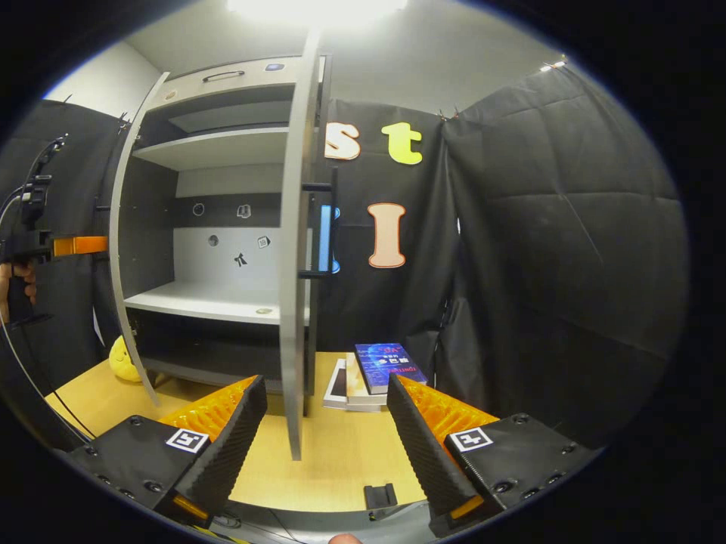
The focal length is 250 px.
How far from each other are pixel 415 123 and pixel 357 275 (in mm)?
964

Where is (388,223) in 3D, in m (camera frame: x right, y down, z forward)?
(0.114, -0.240, 1.039)

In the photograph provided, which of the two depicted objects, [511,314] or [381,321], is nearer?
[511,314]

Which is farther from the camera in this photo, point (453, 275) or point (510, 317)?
point (453, 275)

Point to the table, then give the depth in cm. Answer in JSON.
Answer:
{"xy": [327, 461], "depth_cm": 35.5}

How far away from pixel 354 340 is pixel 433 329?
0.368 meters

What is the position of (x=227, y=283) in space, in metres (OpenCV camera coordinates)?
(-0.425, 0.041, 0.680)

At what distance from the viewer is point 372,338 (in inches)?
41.91

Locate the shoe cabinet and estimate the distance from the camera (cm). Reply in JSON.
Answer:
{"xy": [205, 227], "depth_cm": 64.3}

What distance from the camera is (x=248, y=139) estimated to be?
442 millimetres

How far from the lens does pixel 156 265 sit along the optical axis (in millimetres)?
536

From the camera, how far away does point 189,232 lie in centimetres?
63.4

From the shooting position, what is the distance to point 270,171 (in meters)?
0.655

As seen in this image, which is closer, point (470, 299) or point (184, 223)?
point (184, 223)

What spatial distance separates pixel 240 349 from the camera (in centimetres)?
59.9

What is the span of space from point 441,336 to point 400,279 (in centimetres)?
35.0

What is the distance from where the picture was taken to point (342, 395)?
575 millimetres

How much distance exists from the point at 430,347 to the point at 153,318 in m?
1.077

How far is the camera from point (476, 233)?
0.916 metres
